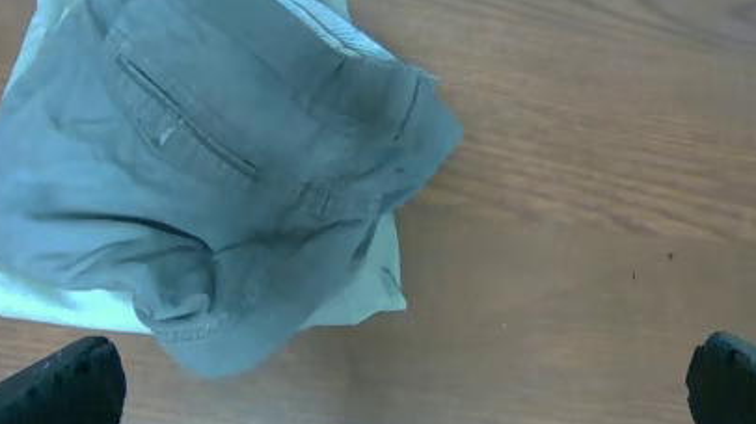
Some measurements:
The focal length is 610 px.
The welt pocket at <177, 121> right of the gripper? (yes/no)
no
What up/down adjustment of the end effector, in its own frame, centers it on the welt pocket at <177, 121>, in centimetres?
down by 7.9 centimetres
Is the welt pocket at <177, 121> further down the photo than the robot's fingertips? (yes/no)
no
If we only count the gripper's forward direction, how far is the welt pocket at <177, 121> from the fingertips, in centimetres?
approx. 28.4 centimetres
